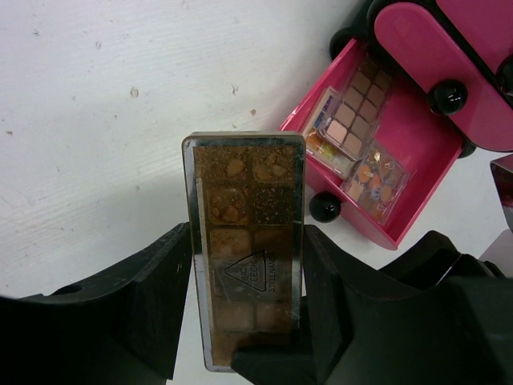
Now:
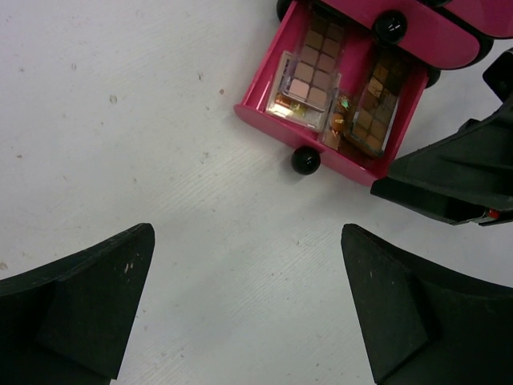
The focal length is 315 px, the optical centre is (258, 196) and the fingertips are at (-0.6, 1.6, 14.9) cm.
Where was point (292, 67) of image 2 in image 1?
[334, 107]
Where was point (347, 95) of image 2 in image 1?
[381, 149]
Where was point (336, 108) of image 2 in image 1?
[366, 160]
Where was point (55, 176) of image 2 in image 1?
[47, 165]
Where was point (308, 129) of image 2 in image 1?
[334, 174]
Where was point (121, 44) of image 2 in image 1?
[157, 33]
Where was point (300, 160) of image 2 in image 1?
[319, 206]
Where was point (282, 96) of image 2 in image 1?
[316, 134]
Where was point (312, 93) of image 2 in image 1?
[348, 139]
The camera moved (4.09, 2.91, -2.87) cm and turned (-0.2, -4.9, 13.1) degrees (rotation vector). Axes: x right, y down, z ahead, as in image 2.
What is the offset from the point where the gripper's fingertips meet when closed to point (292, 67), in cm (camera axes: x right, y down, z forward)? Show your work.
Match in image 1: (334, 107)
Lens distortion: small
With the camera's turn undone = (334, 107) rotated by (0.2, 4.9, -13.1) degrees = (340, 85)
Shift in x = 340 - 292 = 48 px
Pixels from centre = 340 - 258 = 82 px
Depth = (focal length * move right - pixels from centre * move ahead) / shift = (315 * 4.09 - 82 * (-2.87)) / 48 = (1288.35 - (-235.34)) / 48 = 1523.69 / 48 = 31.7 cm
Right of the camera = (x - centre x) * depth / focal length = (292 - 258) * 31.7 / 315 = 3.4 cm
Down from the camera = (y - centre y) * depth / focal length = (67 - 196) * 31.7 / 315 = -13.0 cm
Offset = (right, down, depth) - fingertips = (3.4, -13.0, 31.7) - (-0.6, 1.6, 14.9) = (4.0, -14.6, 16.8) cm
Would closing now pinch that exact spot? no
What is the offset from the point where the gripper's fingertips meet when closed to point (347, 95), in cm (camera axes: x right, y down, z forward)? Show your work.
Match in image 1: (381, 149)
Lens distortion: small
With the camera's turn undone = (381, 149) rotated by (0.2, 4.9, -13.1) degrees = (398, 115)
Shift in x = 398 - 347 = 51 px
Pixels from centre = 398 - 258 = 140 px
Depth = (focal length * move right - pixels from centre * move ahead) / shift = (315 * 4.09 - 140 * (-2.87)) / 51 = (1288.35 - (-401.8)) / 51 = 1690.15 / 51 = 33.1 cm
Right of the camera = (x - centre x) * depth / focal length = (347 - 258) * 33.1 / 315 = 9.4 cm
Down from the camera = (y - centre y) * depth / focal length = (95 - 196) * 33.1 / 315 = -10.6 cm
Offset = (right, down, depth) - fingertips = (9.4, -10.6, 33.1) - (-0.6, 1.6, 14.9) = (10.0, -12.2, 18.2) cm
Would closing now pinch that exact spot? no
